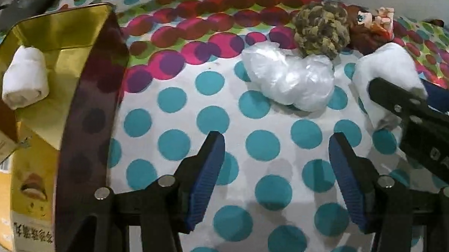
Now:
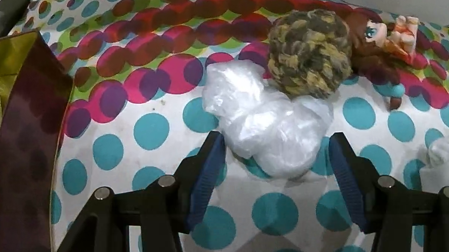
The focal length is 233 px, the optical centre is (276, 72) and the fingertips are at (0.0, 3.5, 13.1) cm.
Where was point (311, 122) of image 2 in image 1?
[327, 68]
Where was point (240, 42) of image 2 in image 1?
[268, 25]
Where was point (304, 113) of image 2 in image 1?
[321, 65]
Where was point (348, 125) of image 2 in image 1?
[348, 79]
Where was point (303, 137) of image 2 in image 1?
[325, 77]
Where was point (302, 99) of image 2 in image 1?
[318, 57]
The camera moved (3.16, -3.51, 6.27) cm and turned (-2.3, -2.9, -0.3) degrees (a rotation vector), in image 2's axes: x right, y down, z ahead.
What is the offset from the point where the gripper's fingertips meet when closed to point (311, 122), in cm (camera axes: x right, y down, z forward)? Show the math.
In image 1: (327, 68)
Lens distortion: small
Without the rotation = (327, 68) rotated by (2.3, 2.9, 0.3) degrees = (340, 59)
Disparity in y = 59 - 122 = -63 px
Pixels from centre = 59 - 72 = -13 px
Depth = (focal length · move down - pixels from centre · move ahead) / disparity = (233 · (-3.51) - (-13) · 6.27) / (-63) = (-817.83 - (-81.51)) / (-63) = -736.32 / (-63) = 11.7 cm
Right of the camera = (x - centre x) · depth / focal length = (311 - 276) · 11.7 / 233 = 1.8 cm
Down from the camera = (y - centre y) · depth / focal length = (122 - 72) · 11.7 / 233 = 2.5 cm
From the fingertips = (right, down, depth) - fingertips = (1.8, 2.5, 11.7) - (0.0, 3.5, 13.1) = (1.8, -1.0, -1.4) cm
Would the fingertips close on that exact spot? maybe
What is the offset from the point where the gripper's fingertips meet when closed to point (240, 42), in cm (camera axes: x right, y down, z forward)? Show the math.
In image 1: (268, 25)
Lens distortion: small
Without the rotation = (268, 25) rotated by (2.3, 2.9, 0.3) degrees = (280, 15)
Disparity in x = 280 - 240 = 40 px
Pixels from centre = 280 - 276 = 4 px
Depth = (focal length · move right - pixels from centre · move ahead) / disparity = (233 · 3.16 - 4 · 6.27) / 40 = (736.28 - 25.08) / 40 = 711.2 / 40 = 17.8 cm
Right of the camera = (x - centre x) · depth / focal length = (240 - 276) · 17.8 / 233 = -2.8 cm
Down from the camera = (y - centre y) · depth / focal length = (42 - 72) · 17.8 / 233 = -2.3 cm
From the fingertips = (right, down, depth) - fingertips = (-2.8, -2.3, 17.8) - (0.0, 3.5, 13.1) = (-2.8, -5.8, 4.7) cm
Would the fingertips close on that exact spot? no
